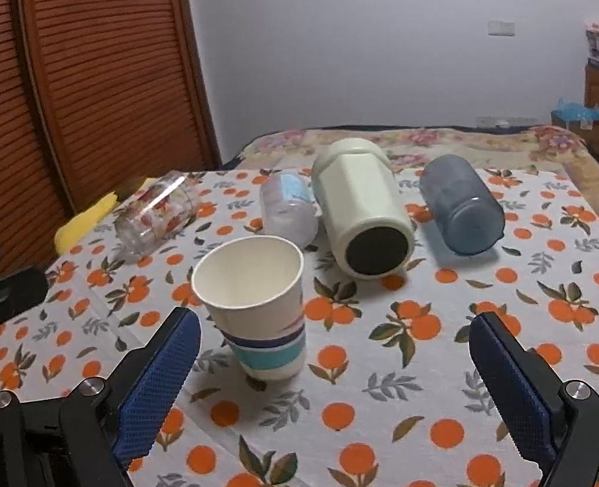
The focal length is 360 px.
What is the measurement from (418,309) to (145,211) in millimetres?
312

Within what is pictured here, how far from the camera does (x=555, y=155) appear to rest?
39.59 inches

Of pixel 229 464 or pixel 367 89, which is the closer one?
pixel 229 464

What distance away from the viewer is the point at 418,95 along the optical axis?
2.01m

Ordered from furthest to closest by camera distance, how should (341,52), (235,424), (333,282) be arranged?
(341,52) → (333,282) → (235,424)

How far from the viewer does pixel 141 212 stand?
394mm

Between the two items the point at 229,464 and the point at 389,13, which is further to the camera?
the point at 389,13

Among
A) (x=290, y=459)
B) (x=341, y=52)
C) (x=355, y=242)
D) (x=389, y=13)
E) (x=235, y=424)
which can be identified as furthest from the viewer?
(x=341, y=52)

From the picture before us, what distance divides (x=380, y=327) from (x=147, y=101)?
1.14m

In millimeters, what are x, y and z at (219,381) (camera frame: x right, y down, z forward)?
(-60, 102, 249)

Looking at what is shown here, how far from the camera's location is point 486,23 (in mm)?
1616

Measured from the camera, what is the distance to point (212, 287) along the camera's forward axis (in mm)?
234

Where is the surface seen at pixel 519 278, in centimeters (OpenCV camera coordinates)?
(19.4, 3.5, 27.8)

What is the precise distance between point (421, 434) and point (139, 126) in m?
1.17

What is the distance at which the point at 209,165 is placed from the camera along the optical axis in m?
1.48

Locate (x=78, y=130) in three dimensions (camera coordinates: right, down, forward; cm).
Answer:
(-61.5, -29.0, 82.5)

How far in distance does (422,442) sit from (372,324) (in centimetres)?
10.7

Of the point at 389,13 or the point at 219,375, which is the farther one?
the point at 389,13

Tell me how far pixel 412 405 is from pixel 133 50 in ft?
4.05

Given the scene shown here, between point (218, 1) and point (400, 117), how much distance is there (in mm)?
1441

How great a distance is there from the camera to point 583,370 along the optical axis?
0.19m

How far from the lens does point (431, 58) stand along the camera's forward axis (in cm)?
184.7

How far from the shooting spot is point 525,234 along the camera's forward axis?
1.065 feet
